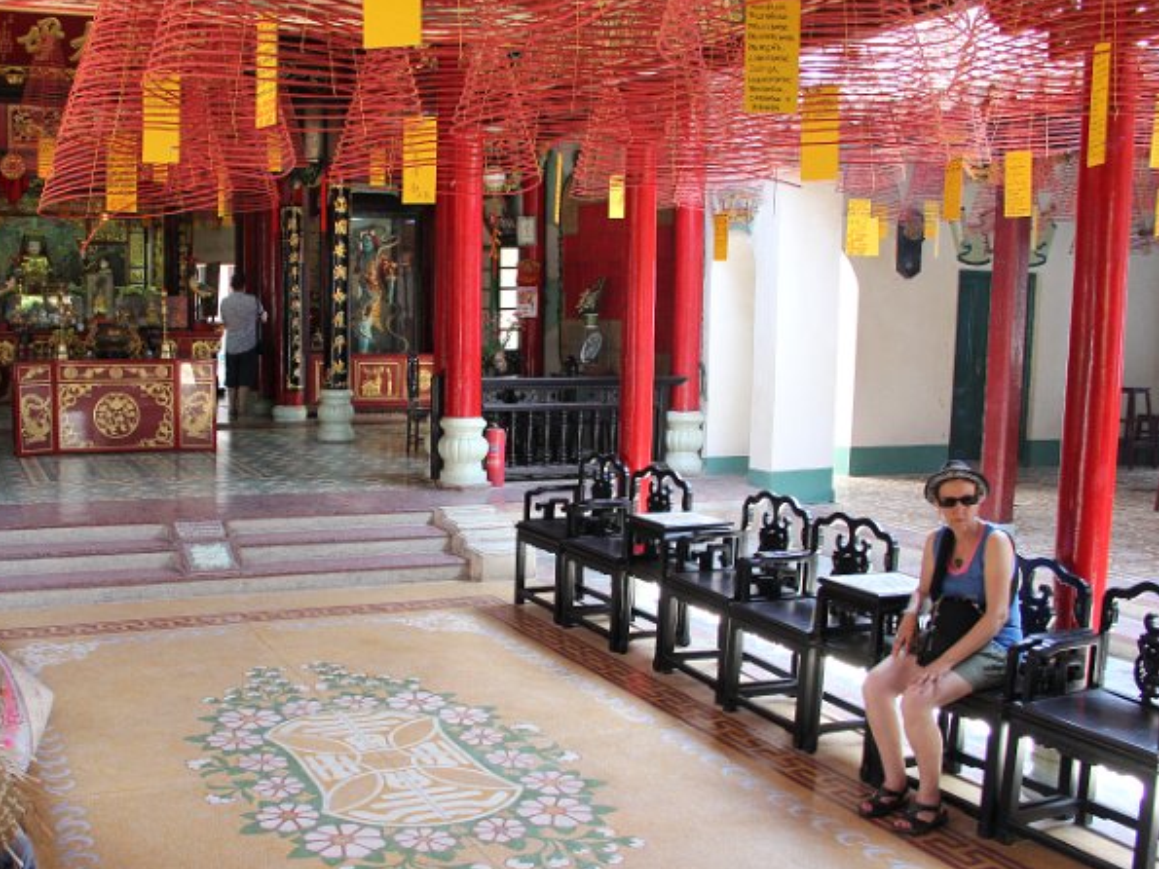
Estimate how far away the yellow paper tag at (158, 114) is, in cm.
435.9
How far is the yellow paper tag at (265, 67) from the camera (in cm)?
403.5
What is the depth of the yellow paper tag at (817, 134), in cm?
429.7
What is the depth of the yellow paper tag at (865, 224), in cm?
640.2
